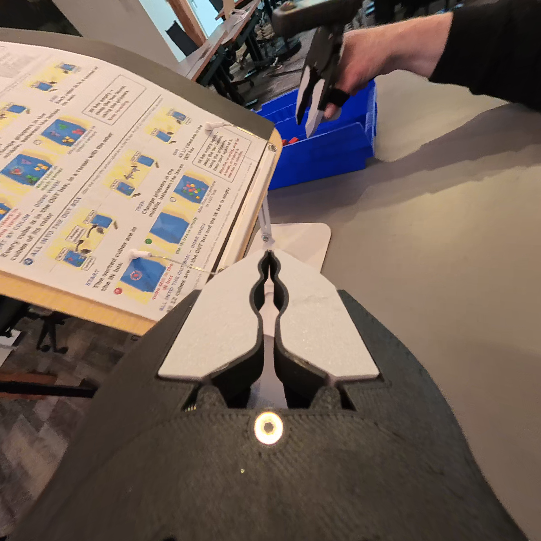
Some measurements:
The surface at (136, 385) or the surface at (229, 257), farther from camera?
the surface at (229, 257)
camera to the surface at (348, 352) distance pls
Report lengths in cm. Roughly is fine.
~7 centimeters
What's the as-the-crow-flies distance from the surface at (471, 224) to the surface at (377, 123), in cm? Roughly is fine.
~32 centimeters
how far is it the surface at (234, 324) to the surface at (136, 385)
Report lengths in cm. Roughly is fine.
~3 centimeters
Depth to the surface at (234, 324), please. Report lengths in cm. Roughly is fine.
~8 centimeters
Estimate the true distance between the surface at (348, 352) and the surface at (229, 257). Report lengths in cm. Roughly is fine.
~18 centimeters
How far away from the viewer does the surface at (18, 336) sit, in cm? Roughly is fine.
~279 centimeters
